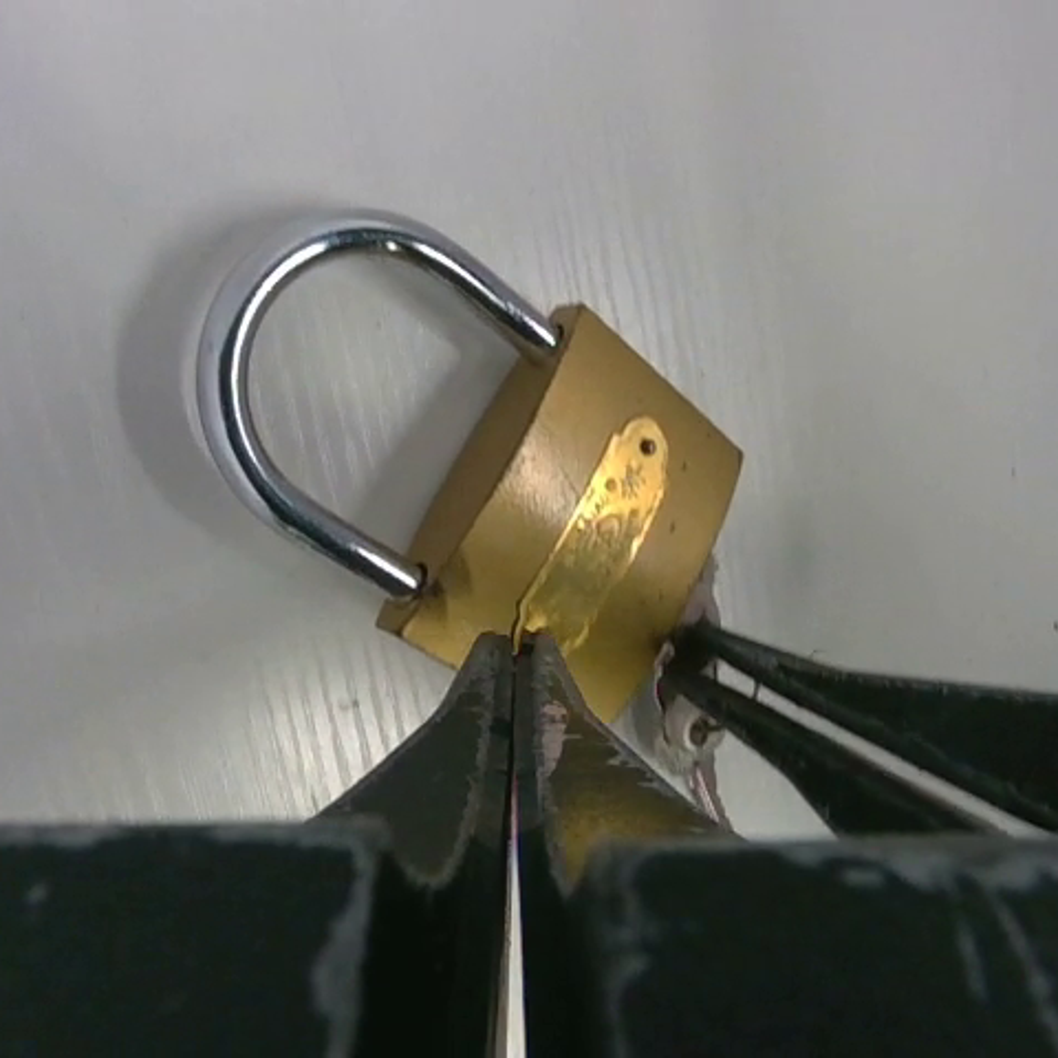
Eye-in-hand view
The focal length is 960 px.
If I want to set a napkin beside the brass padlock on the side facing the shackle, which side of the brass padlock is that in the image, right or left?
left
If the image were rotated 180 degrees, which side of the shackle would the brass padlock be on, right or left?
left
